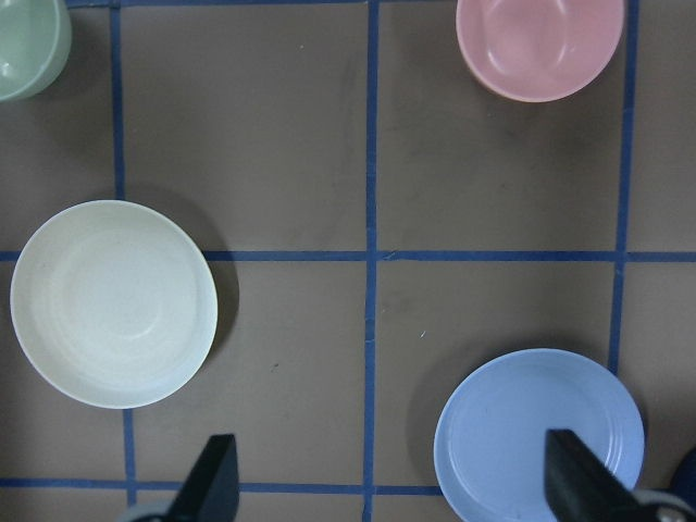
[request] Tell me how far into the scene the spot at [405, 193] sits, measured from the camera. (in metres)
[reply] 0.485 metres
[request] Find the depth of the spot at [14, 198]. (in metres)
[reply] 0.499 metres
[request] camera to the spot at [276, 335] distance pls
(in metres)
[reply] 0.503 metres
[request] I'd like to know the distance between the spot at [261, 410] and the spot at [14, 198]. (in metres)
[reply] 0.323 metres
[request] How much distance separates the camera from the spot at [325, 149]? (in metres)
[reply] 0.483 metres
